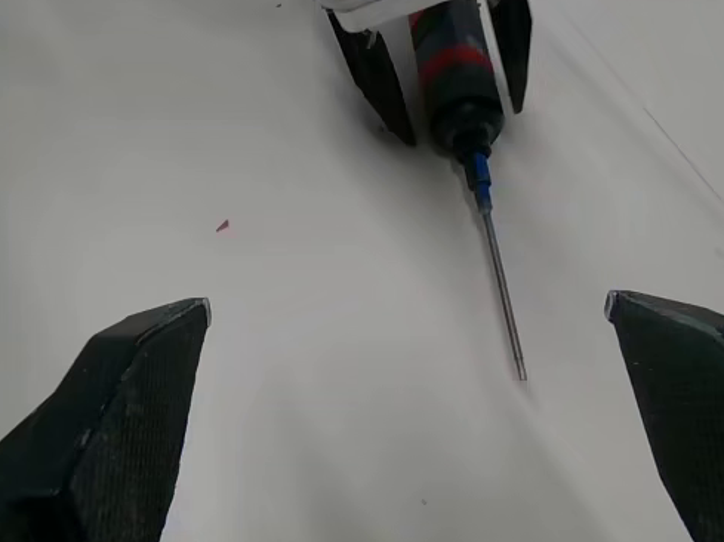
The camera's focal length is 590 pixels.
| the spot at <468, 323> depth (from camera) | 237mm |
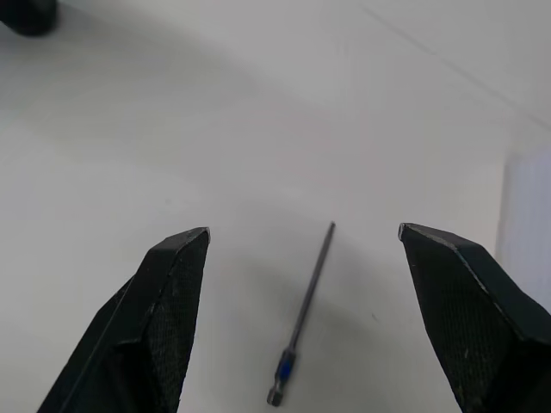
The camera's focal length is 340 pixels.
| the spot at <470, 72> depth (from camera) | 266mm |
